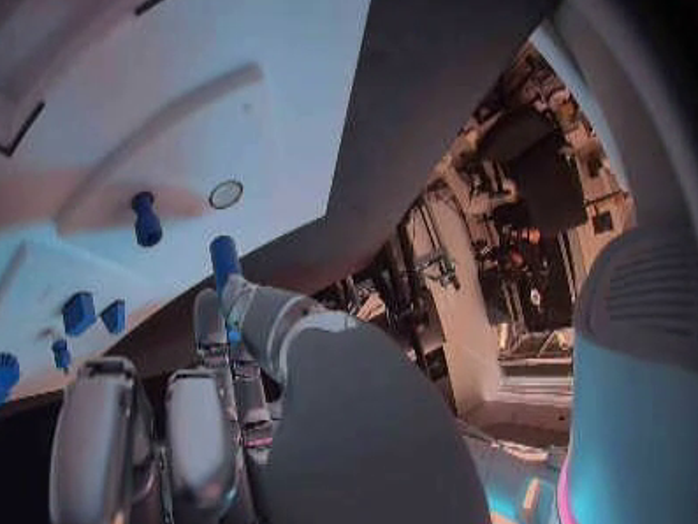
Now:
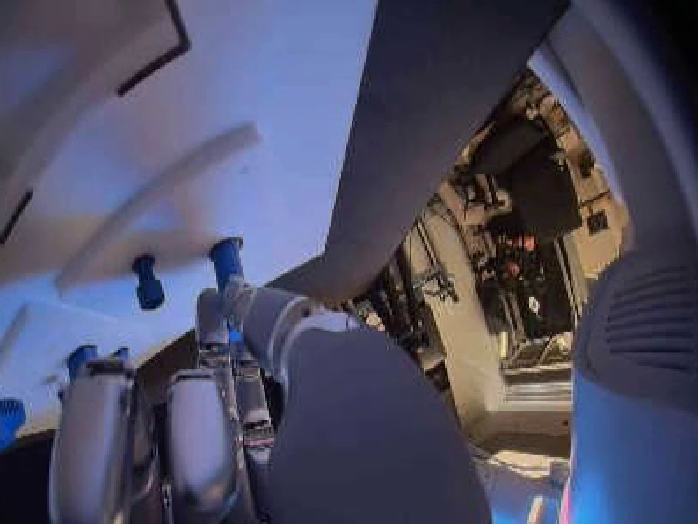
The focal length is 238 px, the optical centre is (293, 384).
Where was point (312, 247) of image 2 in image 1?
[313, 209]
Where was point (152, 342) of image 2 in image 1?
[148, 299]
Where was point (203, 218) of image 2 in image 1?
[204, 158]
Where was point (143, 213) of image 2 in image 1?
[146, 145]
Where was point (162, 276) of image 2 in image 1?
[161, 214]
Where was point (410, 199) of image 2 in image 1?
[413, 167]
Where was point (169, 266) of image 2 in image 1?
[169, 205]
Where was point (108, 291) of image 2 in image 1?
[106, 228]
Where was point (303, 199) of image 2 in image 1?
[305, 150]
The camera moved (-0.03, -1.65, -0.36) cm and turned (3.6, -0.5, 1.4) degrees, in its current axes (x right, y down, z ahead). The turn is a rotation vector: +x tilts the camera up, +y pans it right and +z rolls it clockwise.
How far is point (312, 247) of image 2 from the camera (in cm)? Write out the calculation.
Match in image 1: (313, 209)
Lens distortion: too large to triangulate
Depth ≈ 21.1 cm
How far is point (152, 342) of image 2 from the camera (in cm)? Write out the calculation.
Match in image 1: (148, 299)
Lens distortion: too large to triangulate
Depth ≈ 19.8 cm
